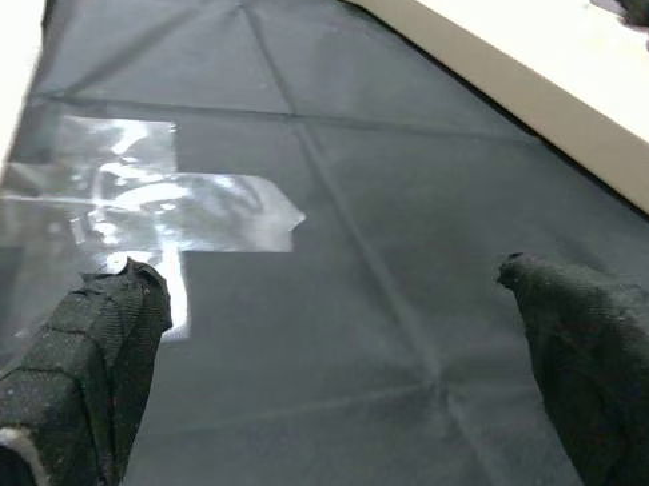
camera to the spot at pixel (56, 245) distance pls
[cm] 20.1 cm
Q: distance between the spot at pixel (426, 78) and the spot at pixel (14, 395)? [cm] 43.8 cm
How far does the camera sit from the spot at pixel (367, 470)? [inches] 6.3 in
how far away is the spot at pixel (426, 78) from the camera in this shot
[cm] 45.2 cm
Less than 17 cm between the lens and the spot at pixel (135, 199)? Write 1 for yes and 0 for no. 0
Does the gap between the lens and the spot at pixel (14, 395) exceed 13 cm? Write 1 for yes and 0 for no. 0
